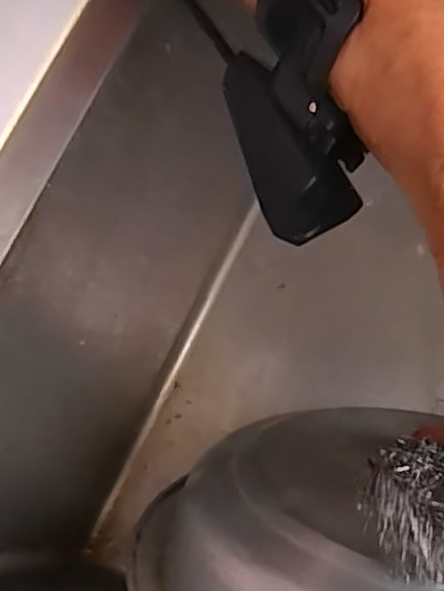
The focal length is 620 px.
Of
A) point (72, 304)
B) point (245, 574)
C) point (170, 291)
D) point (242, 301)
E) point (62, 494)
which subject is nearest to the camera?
point (245, 574)

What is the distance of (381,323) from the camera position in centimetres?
46.6

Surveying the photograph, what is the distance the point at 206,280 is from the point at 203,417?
0.100 metres

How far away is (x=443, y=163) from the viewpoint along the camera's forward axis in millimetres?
163

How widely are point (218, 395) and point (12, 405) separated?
0.175m

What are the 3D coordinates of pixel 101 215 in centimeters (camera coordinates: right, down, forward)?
(-5.7, -3.6, 33.4)

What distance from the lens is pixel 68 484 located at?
0.389 metres

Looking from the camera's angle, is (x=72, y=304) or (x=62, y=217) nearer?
(x=62, y=217)

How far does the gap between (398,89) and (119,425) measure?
309 millimetres

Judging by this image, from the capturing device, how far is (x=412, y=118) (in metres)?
0.174

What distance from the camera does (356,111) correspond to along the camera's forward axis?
19.2cm

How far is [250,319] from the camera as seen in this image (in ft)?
1.570

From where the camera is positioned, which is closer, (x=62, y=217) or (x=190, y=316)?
(x=62, y=217)

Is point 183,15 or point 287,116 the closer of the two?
point 287,116

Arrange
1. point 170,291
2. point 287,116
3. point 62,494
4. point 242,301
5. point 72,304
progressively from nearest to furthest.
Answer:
point 287,116 < point 72,304 < point 62,494 < point 170,291 < point 242,301

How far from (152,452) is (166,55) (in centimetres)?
25.0

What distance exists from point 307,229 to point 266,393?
234 mm

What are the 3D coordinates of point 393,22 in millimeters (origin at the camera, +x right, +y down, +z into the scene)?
(47, -72, 180)

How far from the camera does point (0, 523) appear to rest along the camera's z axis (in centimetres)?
33.3

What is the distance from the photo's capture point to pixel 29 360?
0.313 metres

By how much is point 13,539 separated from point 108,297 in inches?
5.69

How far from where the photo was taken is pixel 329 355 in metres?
0.466

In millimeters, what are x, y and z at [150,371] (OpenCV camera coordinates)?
(-48, 54, 438)
